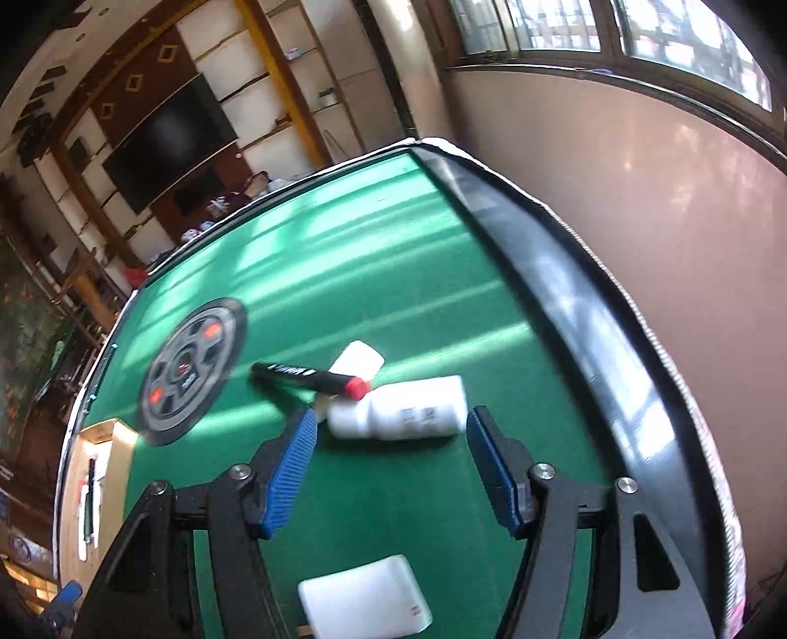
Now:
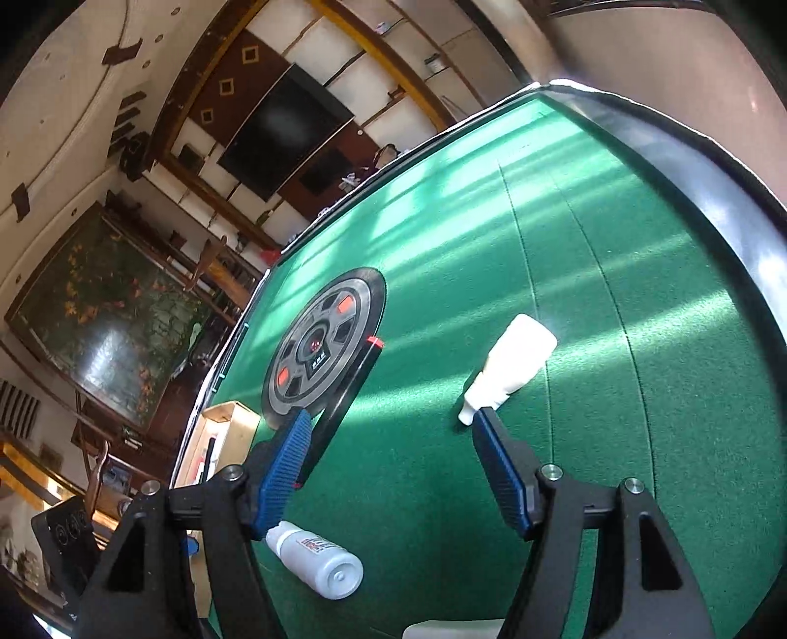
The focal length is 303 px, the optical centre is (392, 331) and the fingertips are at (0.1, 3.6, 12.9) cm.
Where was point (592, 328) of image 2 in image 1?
[412, 350]
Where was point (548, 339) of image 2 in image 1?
[378, 360]
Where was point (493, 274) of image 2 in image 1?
[338, 309]
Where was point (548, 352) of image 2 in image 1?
[377, 369]
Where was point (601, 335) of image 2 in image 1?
[418, 356]
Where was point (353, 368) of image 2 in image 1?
[220, 388]
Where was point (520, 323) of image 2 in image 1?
[355, 347]
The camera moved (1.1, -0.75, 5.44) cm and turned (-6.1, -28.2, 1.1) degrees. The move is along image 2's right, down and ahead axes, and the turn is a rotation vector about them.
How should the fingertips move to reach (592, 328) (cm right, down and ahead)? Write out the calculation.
Same point in image 1: (412, 350)
Lens distortion: too large to triangulate
Depth ≈ 14.0 cm
Right of the camera ≈ 11.0 cm
Down from the camera ≈ -0.2 cm
Offset = (right, down, depth) − fingertips = (11.0, -0.2, 14.0) − (0.1, 3.6, 12.9) = (10.9, -3.8, 1.1) cm
Between the fingers? no
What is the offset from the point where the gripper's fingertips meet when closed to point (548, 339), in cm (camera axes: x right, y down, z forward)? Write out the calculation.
Same point in image 1: (378, 360)
Lens distortion: too large to triangulate
Depth ≈ 13.3 cm
Right of the camera ≈ 7.6 cm
Down from the camera ≈ 0.4 cm
Offset = (right, down, depth) − fingertips = (7.6, 0.4, 13.3) − (0.1, 3.6, 12.9) = (7.5, -3.2, 0.4) cm
Between the fingers? no
